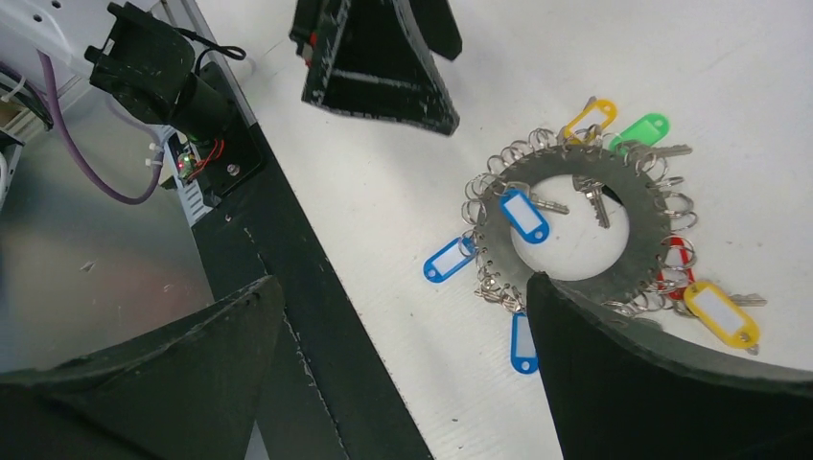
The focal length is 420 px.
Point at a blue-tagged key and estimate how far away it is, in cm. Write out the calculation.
Position in the image: (521, 211)
Opposite edges: (505, 192), (543, 240)
Size in pixels = √((543 − 505)² + (240 − 192)²) = 61 px
Physical size ≈ 4.9 cm
Depth = focal length × physical size ÷ size in pixels = 420 × 4.9 ÷ 61 = 33.7 cm
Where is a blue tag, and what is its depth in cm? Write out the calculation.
Position in the image: (450, 259)
Opposite edges: (426, 277), (473, 241)
Size in pixels = √((473 − 426)² + (277 − 241)²) = 59 px
Physical size ≈ 4.9 cm
Depth = focal length × physical size ÷ size in pixels = 420 × 4.9 ÷ 59 = 34.9 cm
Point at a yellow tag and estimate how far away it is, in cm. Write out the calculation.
Position in the image: (709, 304)
Opposite edges: (709, 329), (733, 303)
Size in pixels = √((733 − 709)² + (329 − 303)²) = 35 px
Physical size ≈ 2.3 cm
Depth = focal length × physical size ÷ size in pixels = 420 × 2.3 ÷ 35 = 27.6 cm
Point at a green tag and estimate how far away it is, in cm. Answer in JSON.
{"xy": [647, 129], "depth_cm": 32.3}
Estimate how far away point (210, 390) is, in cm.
9.4
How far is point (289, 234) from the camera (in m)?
0.41
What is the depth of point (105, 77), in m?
0.36
